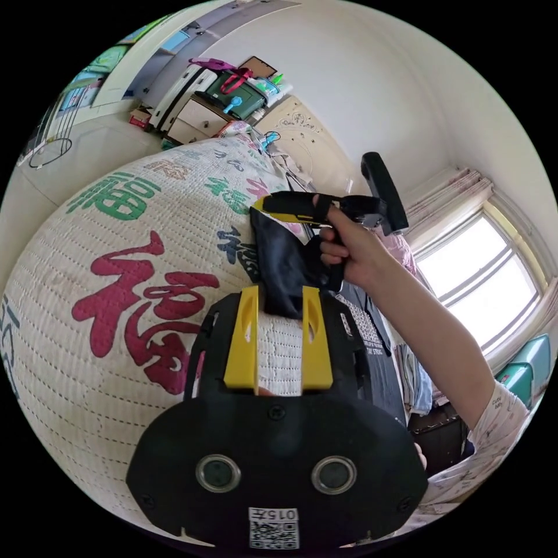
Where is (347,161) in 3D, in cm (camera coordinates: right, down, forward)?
(84.2, -159.3, 164.7)

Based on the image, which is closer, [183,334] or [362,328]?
[183,334]

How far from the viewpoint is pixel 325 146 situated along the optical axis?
150.4cm

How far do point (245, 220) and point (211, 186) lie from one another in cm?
10.3

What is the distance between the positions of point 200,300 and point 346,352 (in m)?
0.135

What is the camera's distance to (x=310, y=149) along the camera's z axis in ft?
4.989

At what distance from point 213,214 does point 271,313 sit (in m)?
0.176

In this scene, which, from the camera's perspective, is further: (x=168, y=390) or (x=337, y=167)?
(x=337, y=167)

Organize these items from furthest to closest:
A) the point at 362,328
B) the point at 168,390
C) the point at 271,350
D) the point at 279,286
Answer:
the point at 362,328, the point at 279,286, the point at 271,350, the point at 168,390

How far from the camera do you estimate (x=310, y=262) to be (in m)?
0.368

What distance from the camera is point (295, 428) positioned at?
0.133 feet

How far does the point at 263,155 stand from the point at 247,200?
0.930 metres

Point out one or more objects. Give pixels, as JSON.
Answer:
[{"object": "quilted bed", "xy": [116, 326]}]

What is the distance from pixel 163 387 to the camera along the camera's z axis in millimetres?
83

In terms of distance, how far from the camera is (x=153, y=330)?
98 millimetres

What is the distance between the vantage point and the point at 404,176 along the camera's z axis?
1708 mm

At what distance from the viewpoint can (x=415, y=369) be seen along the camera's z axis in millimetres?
736

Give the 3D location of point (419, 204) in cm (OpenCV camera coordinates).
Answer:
(202.6, -118.4, 170.5)
